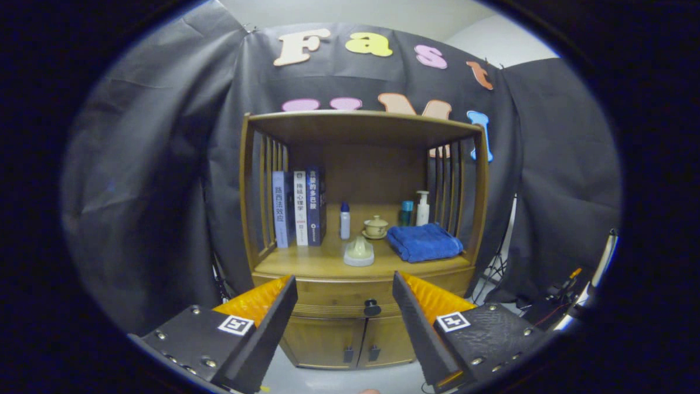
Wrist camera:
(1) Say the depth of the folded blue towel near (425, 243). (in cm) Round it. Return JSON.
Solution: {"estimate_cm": 44}
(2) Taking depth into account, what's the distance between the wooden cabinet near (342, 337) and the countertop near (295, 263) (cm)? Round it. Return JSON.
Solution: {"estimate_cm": 28}
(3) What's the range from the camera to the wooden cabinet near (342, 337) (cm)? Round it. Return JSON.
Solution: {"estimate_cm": 39}
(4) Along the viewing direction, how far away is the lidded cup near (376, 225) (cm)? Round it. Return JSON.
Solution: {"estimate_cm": 61}
